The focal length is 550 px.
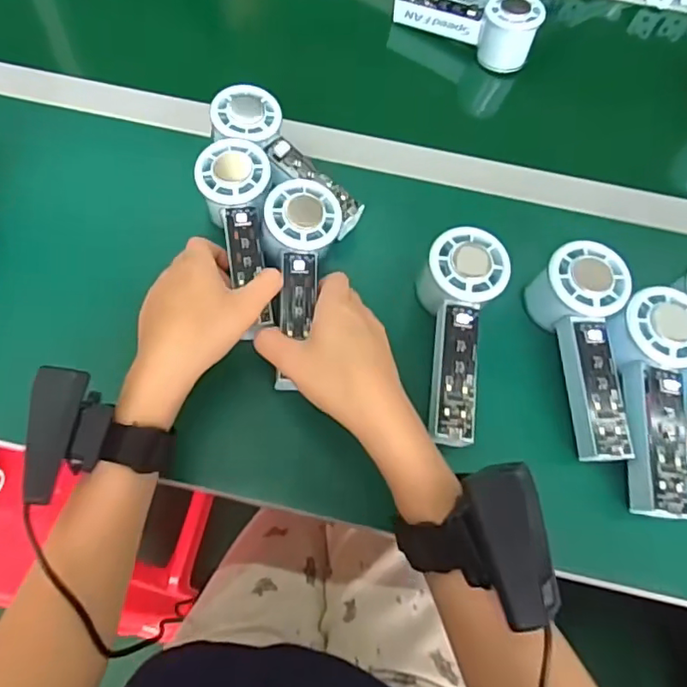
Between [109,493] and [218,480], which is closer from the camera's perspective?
[109,493]

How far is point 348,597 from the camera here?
514mm

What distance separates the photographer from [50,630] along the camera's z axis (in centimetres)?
32.5

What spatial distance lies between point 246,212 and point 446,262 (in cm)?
15.3

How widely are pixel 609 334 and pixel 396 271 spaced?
16.3 centimetres

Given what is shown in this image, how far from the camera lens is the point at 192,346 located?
13.15 inches

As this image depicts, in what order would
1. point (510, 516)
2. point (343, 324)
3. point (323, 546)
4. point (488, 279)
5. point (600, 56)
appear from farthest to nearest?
point (600, 56) > point (323, 546) > point (488, 279) > point (343, 324) > point (510, 516)

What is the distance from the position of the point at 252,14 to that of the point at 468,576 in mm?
1144

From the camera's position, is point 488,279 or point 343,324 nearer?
point 343,324

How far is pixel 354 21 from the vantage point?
1009mm

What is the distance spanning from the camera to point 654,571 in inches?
20.40

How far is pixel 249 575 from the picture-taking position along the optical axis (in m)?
0.521

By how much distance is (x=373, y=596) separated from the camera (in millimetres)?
507

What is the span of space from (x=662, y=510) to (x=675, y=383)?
8.3 centimetres

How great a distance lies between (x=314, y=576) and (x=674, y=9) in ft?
2.441

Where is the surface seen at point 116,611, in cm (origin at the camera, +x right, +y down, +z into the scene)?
(-13.2, 15.1, 33.1)

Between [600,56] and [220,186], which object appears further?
[600,56]

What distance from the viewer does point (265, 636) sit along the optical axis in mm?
492

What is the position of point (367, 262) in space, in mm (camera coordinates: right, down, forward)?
(18, -71, 464)

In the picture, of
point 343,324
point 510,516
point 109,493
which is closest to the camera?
point 510,516

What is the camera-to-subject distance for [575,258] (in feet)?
1.338

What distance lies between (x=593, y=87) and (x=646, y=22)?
0.729 ft

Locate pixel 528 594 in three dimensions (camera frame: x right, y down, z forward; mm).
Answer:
(86, 115, 282)
